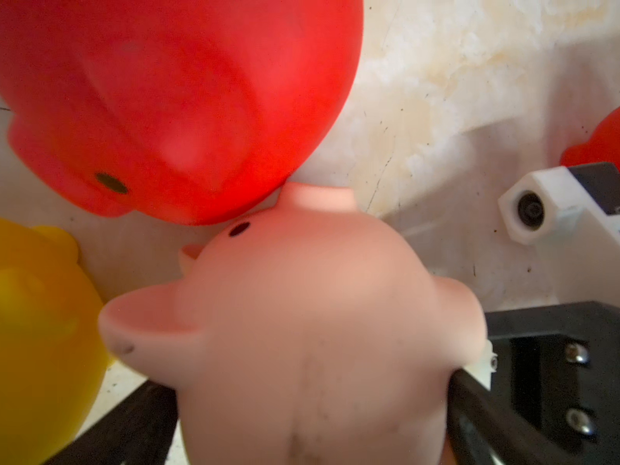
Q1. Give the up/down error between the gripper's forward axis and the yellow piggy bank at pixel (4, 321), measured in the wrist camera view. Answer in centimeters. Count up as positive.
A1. +4.0

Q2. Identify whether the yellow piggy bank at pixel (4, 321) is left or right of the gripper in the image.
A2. left

